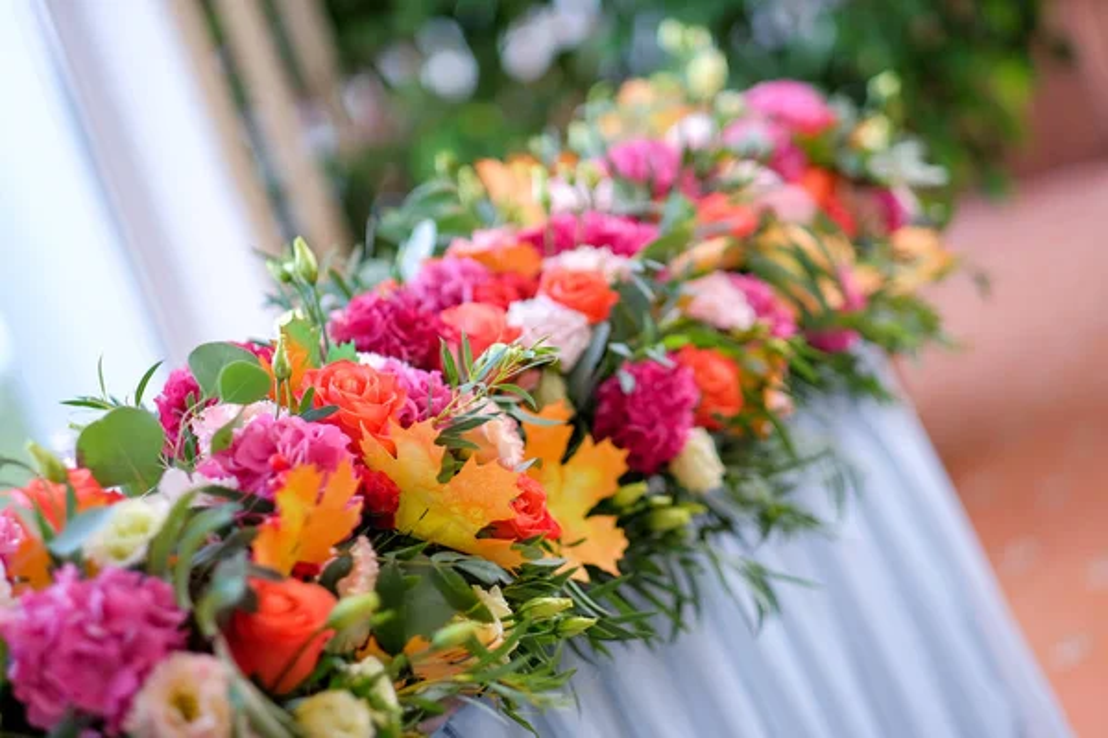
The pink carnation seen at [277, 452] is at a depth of 1.074 meters.
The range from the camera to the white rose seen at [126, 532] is 1.009 meters.
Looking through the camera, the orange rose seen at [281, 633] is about 1.002 meters away.
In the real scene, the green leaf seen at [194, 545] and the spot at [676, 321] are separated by 0.613 meters, point to point.
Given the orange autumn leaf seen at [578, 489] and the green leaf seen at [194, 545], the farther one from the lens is the orange autumn leaf.
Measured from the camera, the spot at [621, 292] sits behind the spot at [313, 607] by 0.459 meters.
